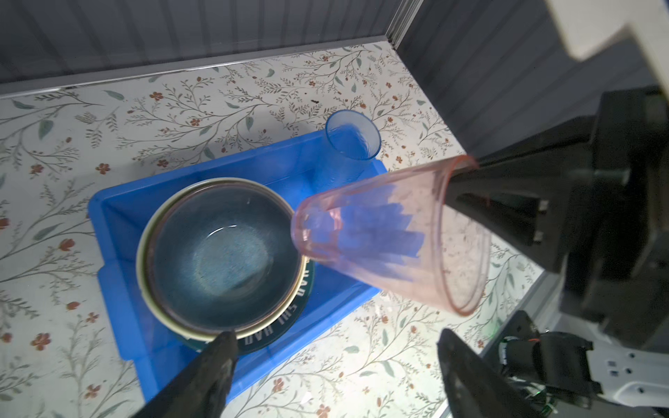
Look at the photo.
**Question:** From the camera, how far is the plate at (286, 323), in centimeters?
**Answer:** 31.0

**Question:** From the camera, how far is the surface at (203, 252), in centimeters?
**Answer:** 27.2

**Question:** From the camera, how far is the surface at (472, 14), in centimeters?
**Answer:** 55.5

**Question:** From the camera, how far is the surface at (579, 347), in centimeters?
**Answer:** 33.7

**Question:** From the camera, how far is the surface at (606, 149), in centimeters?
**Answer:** 9.8

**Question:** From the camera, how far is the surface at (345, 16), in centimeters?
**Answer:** 59.2

